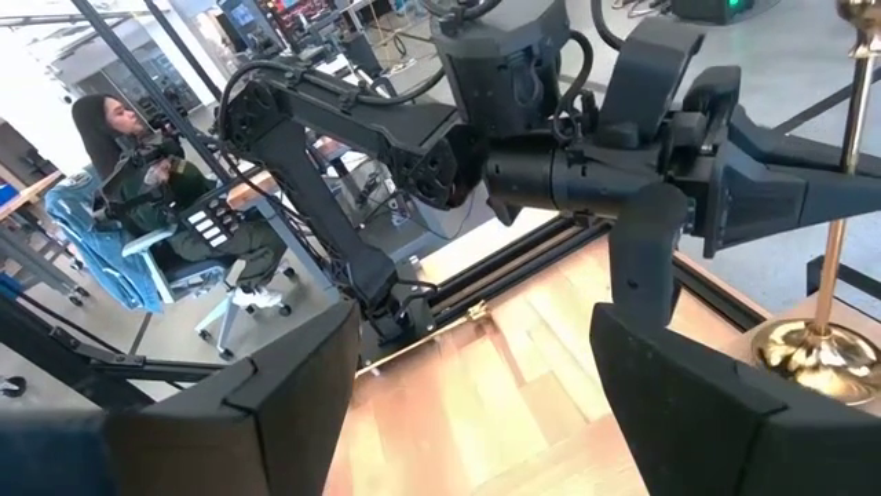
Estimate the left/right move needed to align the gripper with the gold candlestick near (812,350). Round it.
Right: 0.23 meters
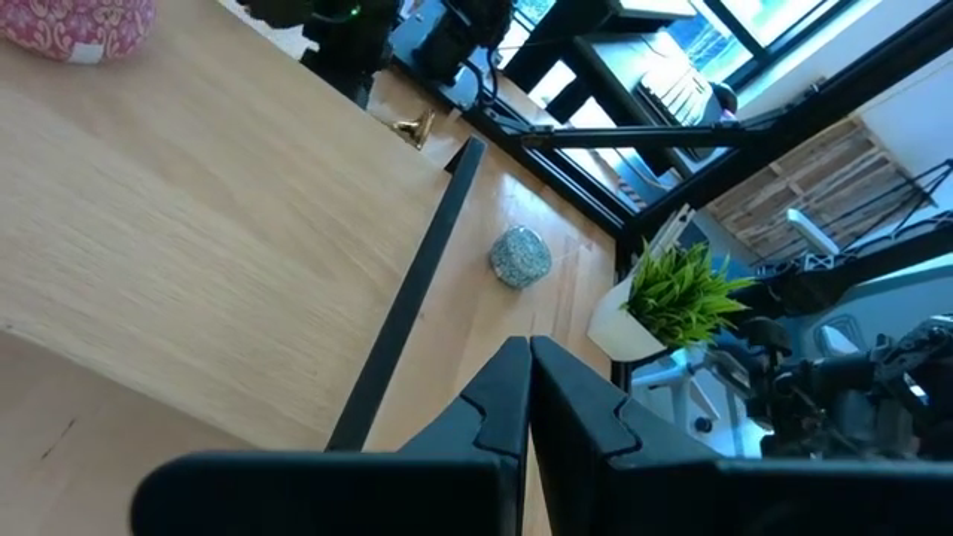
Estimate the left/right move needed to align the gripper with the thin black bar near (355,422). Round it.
Left: 0.05 meters
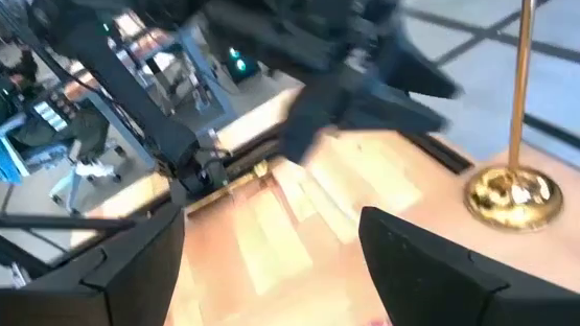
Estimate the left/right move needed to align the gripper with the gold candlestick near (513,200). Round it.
Right: 0.21 meters
